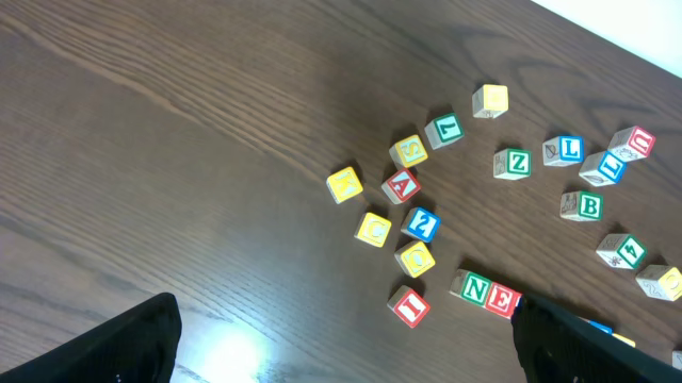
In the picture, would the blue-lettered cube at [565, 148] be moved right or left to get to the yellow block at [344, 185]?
left
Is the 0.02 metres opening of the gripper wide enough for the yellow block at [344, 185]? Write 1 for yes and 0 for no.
0
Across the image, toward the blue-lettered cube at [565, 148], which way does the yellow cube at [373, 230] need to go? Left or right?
right
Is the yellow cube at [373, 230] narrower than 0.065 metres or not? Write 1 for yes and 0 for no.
1
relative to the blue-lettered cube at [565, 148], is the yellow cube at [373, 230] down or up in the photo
down
